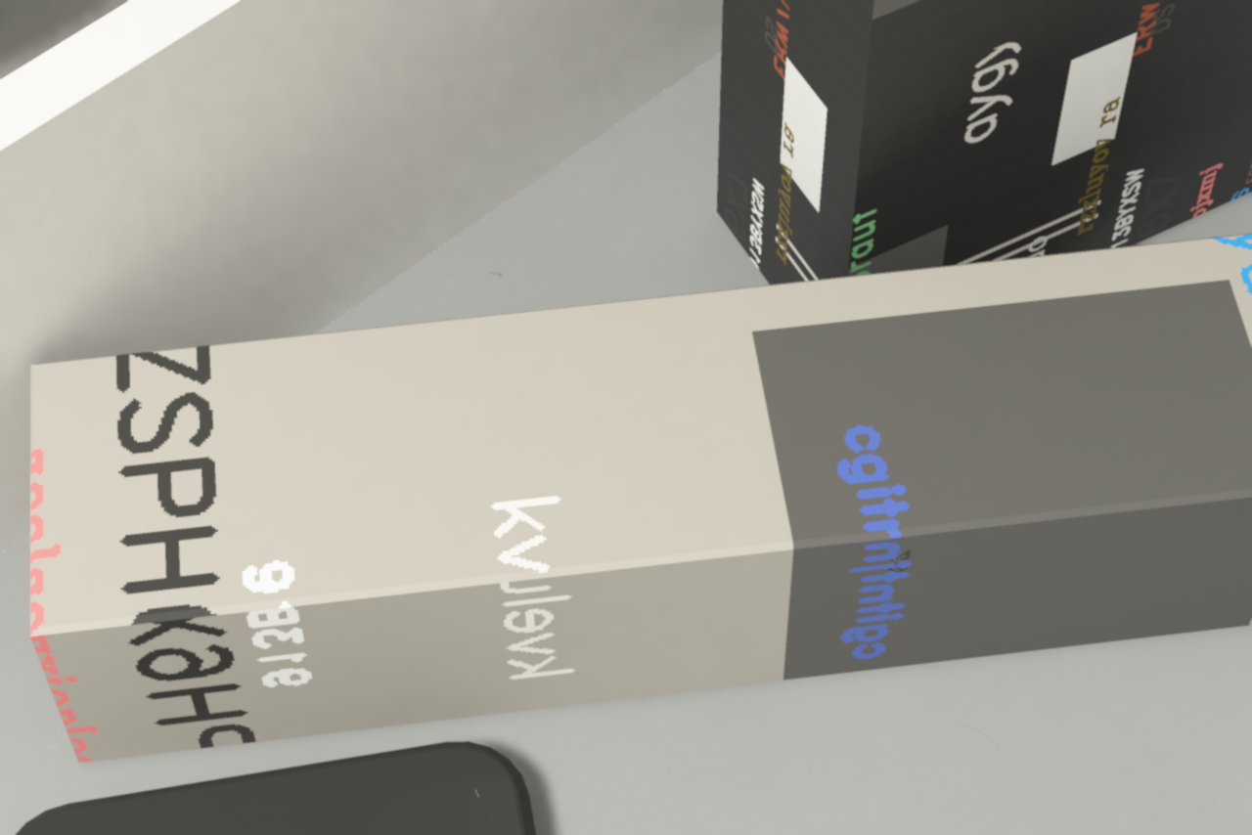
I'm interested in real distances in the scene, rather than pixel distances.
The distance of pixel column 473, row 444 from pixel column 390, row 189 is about 0.062 m.
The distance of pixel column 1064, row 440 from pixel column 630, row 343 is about 0.060 m.
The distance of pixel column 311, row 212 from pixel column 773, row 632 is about 0.093 m.
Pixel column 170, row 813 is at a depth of 0.351 m.
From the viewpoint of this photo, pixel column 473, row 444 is 0.351 m away.
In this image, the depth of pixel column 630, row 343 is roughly 0.360 m.
